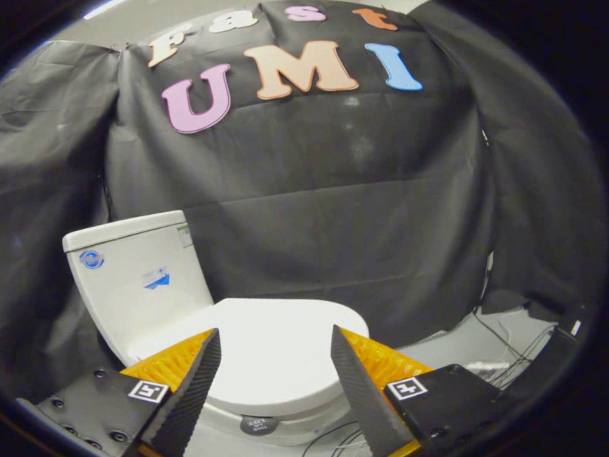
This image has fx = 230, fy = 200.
The camera is separated from the small square marker at pixel x=148, y=390 by 0.049 m.
The direct distance between the small square marker at pixel x=148, y=390 and the spot at x=363, y=312 works out to 0.801 m.
The distance from the camera to the tank at pixel x=140, y=283 is 0.411 m.
The real-world distance between the floor at pixel x=457, y=347 and the tank at pixel x=140, y=283 is approximately 1.015 m.
